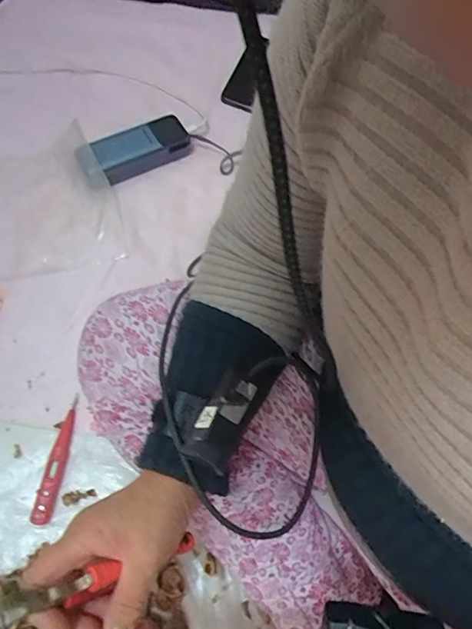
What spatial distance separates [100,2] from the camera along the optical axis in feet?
2.513

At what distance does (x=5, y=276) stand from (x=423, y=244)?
51.2cm

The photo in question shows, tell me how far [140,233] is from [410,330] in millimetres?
473

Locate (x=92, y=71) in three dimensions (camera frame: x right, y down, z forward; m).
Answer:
(-0.237, -0.402, 0.740)

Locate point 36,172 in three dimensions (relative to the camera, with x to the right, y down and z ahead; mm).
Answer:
(-264, -188, 592)

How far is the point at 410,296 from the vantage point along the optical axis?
0.188m

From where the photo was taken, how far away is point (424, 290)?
0.593 ft

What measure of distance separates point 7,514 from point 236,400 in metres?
0.304

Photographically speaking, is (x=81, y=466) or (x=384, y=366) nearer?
(x=384, y=366)

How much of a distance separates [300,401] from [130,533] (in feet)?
0.594

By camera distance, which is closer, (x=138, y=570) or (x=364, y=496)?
(x=138, y=570)

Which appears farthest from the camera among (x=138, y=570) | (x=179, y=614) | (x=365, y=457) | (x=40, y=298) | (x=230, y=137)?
(x=230, y=137)

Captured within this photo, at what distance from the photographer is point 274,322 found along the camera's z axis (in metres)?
0.365

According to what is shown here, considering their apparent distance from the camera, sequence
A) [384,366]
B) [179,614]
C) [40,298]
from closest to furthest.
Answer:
[384,366] → [179,614] → [40,298]

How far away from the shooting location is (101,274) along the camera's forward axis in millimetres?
570

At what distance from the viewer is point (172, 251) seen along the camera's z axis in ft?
1.974

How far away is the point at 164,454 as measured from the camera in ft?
1.076

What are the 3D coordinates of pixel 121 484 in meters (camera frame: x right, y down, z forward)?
(-0.121, 0.181, 0.475)

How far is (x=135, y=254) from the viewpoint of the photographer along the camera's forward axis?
58.6cm

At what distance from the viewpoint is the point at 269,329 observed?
36.5 cm

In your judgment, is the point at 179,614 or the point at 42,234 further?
the point at 42,234

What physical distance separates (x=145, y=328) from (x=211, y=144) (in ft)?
1.242
